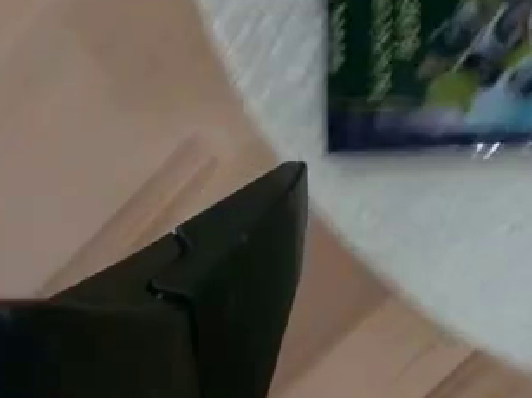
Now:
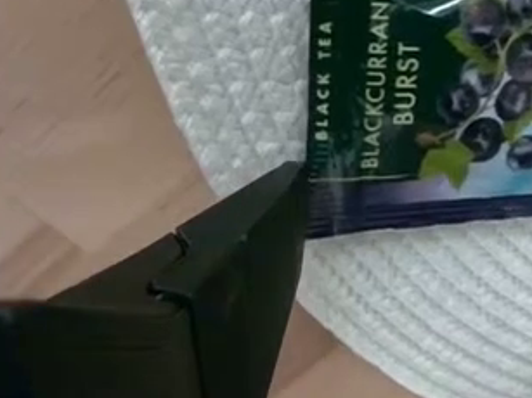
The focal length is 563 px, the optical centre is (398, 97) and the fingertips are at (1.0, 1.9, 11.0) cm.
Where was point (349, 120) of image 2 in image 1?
[362, 48]
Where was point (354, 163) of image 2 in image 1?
[368, 88]
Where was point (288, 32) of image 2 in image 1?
out of view
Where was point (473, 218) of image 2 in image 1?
[482, 139]
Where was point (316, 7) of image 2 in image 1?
out of view
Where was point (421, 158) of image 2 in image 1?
[428, 85]
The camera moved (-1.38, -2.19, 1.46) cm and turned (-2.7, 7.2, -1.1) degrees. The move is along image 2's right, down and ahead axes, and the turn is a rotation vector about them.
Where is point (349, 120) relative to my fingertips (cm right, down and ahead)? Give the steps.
In image 1: (362, 48)
Lens distortion: small
Without the rotation = (362, 48) rotated by (2.7, -7.2, 1.1) degrees = (291, 19)
Shift in y = 19 - 120 = -101 px
Pixels from centre = 19 - 97 = -78 px
Depth = (focal length × move down - pixels from centre × move ahead) / shift = (563 × (-2.19) - (-78) × 1.46) / (-101) = (-1232.97 - (-113.88)) / (-101) = -1119.09 / (-101) = 11.1 cm
Right of the camera = (x - centre x) × depth / focal length = (349 - 398) × 11.1 / 563 = -1.0 cm
Down from the camera = (y - centre y) × depth / focal length = (120 - 97) × 11.1 / 563 = 0.5 cm
From the fingertips = (right, down, depth) - fingertips = (-1.0, 0.5, 11.1) - (1.0, 1.9, 11.0) = (-2.0, -1.4, 0.1) cm
Would closing now pinch that exact spot? maybe
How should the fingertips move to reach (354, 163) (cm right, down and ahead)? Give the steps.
In image 1: (368, 88)
Lens distortion: small
Without the rotation = (368, 88) rotated by (2.7, -7.2, 1.1) degrees = (296, 60)
Shift in y = 60 - 163 = -103 px
Pixels from centre = 60 - 97 = -37 px
Depth = (focal length × move down - pixels from centre × move ahead) / shift = (563 × (-2.19) - (-37) × 1.46) / (-103) = (-1232.97 - (-54.02)) / (-103) = -1178.95 / (-103) = 11.4 cm
Right of the camera = (x - centre x) × depth / focal length = (354 - 398) × 11.4 / 563 = -0.9 cm
Down from the camera = (y - centre y) × depth / focal length = (163 - 97) × 11.4 / 563 = 1.3 cm
From the fingertips = (right, down, depth) - fingertips = (-0.9, 1.3, 11.4) - (1.0, 1.9, 11.0) = (-1.9, -0.6, 0.4) cm
Would closing now pinch that exact spot? maybe
